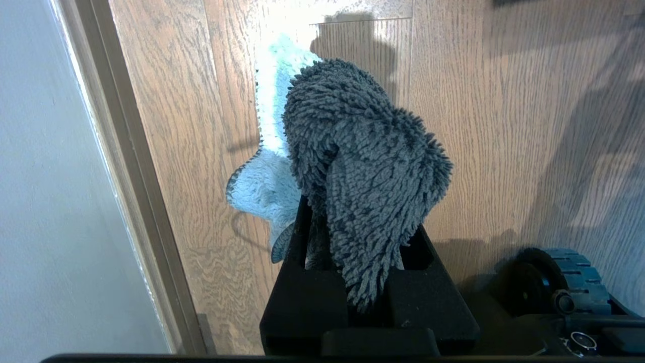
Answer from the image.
Let me know the depth of the spot at (56, 63). Use inches. Round it. Return JSON.
Answer:
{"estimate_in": 13}
Quick one: the spot at (78, 184) nearer the lens than the spot at (185, 239)? Return JSON.
Answer:
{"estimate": true}
Which sits further from the lens, the spot at (126, 299) or the spot at (539, 320)? Return JSON.
Answer:
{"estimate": "spot at (126, 299)"}
